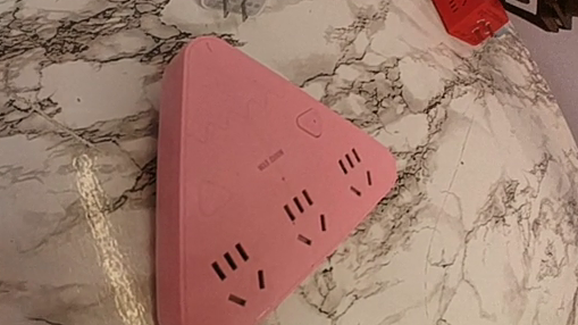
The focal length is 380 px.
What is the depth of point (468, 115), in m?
0.33
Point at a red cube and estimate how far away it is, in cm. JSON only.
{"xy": [471, 11], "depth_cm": 34.3}
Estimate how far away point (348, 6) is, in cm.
30.7
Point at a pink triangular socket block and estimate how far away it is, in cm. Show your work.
Location: (269, 176)
Endpoints: (159, 134), (309, 274)
Span in pixels = sqrt((309 - 159)^2 + (274 - 134)^2) = 205 px
Physical span: about 8.9 cm
Distance from the camera = focal length * physical span / span in pixels = 380 * 8.9 / 205 = 16.5 cm
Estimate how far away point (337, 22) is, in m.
0.29
